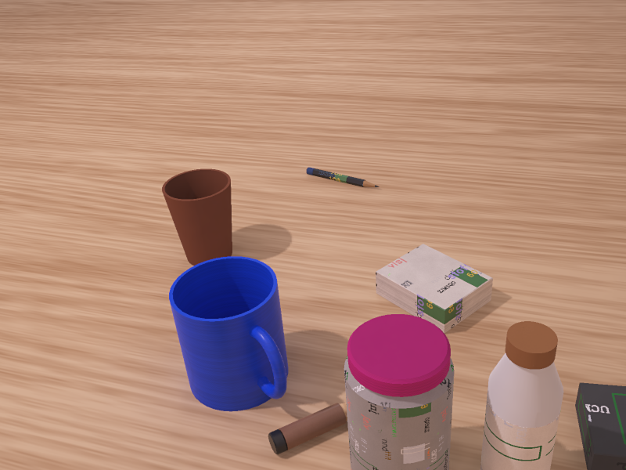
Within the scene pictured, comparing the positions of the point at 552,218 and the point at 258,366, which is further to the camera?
the point at 552,218

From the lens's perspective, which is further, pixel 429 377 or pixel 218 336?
pixel 218 336

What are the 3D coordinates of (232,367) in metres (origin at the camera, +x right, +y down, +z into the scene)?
(-0.065, 0.107, 0.521)

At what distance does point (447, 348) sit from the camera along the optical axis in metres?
0.414

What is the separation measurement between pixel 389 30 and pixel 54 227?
978mm

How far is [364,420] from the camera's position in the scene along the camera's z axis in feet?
1.381

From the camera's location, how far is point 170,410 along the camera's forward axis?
0.554 meters

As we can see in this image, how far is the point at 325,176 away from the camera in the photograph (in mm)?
894

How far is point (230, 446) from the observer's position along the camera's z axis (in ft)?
1.692

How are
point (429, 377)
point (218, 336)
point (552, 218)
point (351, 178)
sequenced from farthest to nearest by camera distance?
point (351, 178) > point (552, 218) > point (218, 336) > point (429, 377)

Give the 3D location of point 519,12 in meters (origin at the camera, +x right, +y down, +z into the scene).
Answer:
(0.499, -0.537, 1.570)

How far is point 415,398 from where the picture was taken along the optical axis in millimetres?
402

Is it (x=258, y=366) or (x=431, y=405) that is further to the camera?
(x=258, y=366)

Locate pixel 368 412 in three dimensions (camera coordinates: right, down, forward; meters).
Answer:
(0.036, 0.113, 0.413)

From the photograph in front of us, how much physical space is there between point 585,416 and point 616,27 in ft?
3.873

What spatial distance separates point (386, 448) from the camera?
0.423m

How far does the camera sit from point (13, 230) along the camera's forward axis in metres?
0.841

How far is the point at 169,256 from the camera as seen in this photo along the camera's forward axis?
2.494ft

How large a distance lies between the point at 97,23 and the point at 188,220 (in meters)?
1.345

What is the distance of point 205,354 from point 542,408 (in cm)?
25.6

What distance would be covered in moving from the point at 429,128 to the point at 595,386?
59.2cm

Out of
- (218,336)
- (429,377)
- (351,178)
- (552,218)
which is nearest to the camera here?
(429,377)
